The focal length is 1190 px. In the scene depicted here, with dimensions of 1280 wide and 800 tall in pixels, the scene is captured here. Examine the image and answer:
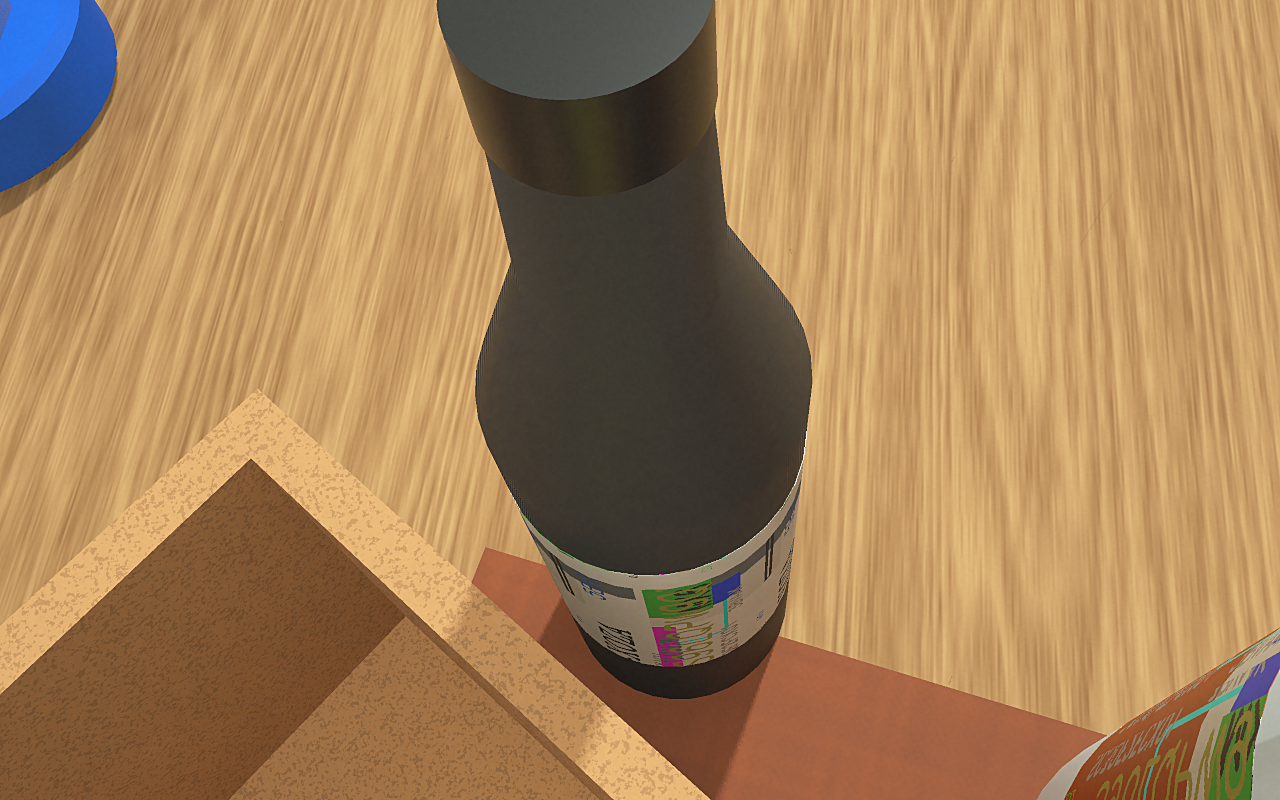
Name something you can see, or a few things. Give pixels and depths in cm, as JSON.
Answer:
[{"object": "bottle", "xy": [633, 337], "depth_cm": 16.6}]

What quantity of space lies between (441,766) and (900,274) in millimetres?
200

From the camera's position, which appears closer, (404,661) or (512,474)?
(512,474)

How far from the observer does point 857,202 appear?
38.7cm

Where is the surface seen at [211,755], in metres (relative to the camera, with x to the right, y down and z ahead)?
(-0.106, 0.088, 0.295)

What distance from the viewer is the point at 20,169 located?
0.409 m

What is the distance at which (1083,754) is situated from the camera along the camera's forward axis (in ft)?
0.943

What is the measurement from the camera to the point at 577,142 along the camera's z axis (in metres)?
0.128

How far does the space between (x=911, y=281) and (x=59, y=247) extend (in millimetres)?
284

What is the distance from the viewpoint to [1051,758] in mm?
310

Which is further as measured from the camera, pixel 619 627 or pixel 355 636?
pixel 355 636

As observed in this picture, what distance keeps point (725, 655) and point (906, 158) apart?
0.617 feet

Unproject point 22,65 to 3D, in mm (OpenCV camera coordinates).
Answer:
(-204, -110, 394)

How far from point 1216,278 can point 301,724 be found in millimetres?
299

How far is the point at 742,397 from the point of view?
0.186 metres

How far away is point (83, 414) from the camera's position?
1.235ft

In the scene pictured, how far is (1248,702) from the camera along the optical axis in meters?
0.171

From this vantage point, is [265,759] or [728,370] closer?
[728,370]
